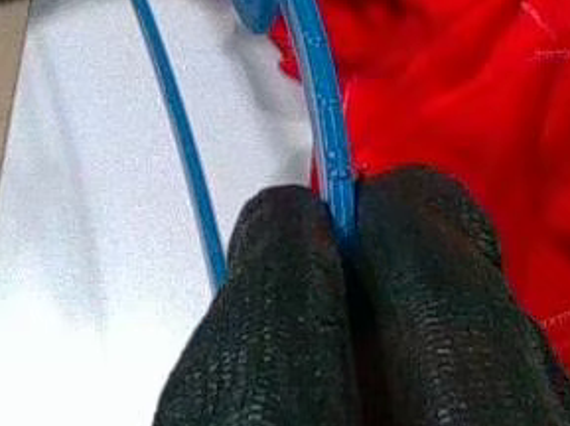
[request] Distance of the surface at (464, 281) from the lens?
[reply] approx. 7.1 centimetres
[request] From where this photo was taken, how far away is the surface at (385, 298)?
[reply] approx. 7.4 centimetres
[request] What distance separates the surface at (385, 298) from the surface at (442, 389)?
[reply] approx. 1.3 centimetres
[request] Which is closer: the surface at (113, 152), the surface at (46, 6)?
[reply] the surface at (113, 152)
